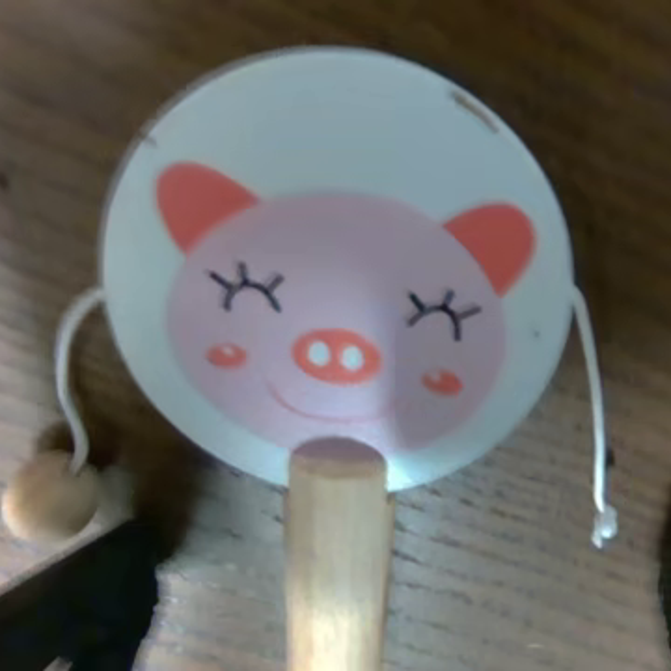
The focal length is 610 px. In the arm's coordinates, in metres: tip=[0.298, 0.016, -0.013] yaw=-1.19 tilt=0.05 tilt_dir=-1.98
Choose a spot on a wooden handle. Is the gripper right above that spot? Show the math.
Wooden handle: pixel (340, 502)
Where the gripper would land: (393, 550)
Gap right in the picture: about -0.007 m
Gap up in the picture: about 0.023 m
Picture right, in the arm's axes = (cos(yaw), sin(yaw)) = (cos(-1.19), sin(-1.19)) = (0.372, -0.928)
Picture up, in the arm's axes = (-sin(yaw), cos(yaw)) = (0.928, 0.372)
Move = gap right * picture right + gap up * picture up = -0.007 * (0.372, -0.928) + 0.023 * (0.928, 0.372) = (0.019, 0.015) m
New position = tip + move = (0.298, 0.016) + (0.019, 0.015) = (0.317, 0.031) m
Length of the move = sqrt(0.019^2 + 0.015^2) = 0.024 m
Lined up (within 0.02 m)? 0.024 >= 0.02, so no
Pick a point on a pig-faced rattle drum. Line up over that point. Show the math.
Pig-faced rattle drum: pixel (340, 295)
Where the gripper would land: (393, 550)
Gap right in the picture: about -0.006 m
Gap up in the picture: about 0.049 m
Picture right, in the arm's axes = (cos(yaw), sin(yaw)) = (cos(-1.19), sin(-1.19)) = (0.372, -0.928)
Picture up, in the arm's axes = (-sin(yaw), cos(yaw)) = (0.928, 0.372)
Move = gap right * picture right + gap up * picture up = -0.006 * (0.372, -0.928) + 0.049 * (0.928, 0.372) = (0.043, 0.024) m
New position = tip + move = (0.298, 0.016) + (0.043, 0.024) = (0.341, 0.040) m
Length of the move = sqrt(0.043^2 + 0.024^2) = 0.049 m
Lined up already (within 0.02 m)? 0.049 >= 0.02, so no
